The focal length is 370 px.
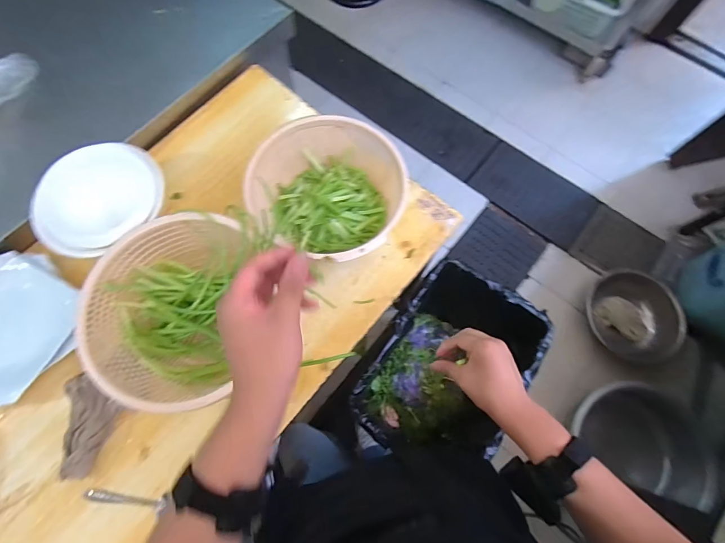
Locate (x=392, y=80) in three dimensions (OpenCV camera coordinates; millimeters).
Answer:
(150, -954, 1846)

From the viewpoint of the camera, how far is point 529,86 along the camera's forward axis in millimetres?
1836

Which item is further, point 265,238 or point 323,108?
point 323,108

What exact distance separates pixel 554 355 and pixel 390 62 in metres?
1.631

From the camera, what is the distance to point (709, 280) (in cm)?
124.9

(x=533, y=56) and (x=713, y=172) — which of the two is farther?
(x=533, y=56)

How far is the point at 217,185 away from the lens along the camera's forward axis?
29.22 inches

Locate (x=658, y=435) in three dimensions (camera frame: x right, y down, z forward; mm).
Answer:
(1016, 563, 1268)

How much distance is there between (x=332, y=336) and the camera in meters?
0.671

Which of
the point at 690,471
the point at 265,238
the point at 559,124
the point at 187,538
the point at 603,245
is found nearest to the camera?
the point at 187,538

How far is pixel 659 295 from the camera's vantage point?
1396 mm

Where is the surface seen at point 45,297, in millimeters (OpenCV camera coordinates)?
(-555, 45, 647)

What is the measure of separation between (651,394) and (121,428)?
1.568 metres

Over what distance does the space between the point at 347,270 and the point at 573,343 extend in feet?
3.702

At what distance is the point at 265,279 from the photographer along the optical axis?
33.4cm

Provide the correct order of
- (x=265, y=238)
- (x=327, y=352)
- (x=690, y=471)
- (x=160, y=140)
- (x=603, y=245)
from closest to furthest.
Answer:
(x=265, y=238), (x=327, y=352), (x=160, y=140), (x=690, y=471), (x=603, y=245)

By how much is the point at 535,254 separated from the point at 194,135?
1.311m

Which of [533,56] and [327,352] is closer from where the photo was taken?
[327,352]

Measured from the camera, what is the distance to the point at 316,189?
0.719 m

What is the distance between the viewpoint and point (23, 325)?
2.118 ft

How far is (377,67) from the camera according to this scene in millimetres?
1879

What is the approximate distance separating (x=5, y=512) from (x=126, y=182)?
22.11 inches

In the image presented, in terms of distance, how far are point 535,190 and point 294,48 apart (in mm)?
1368
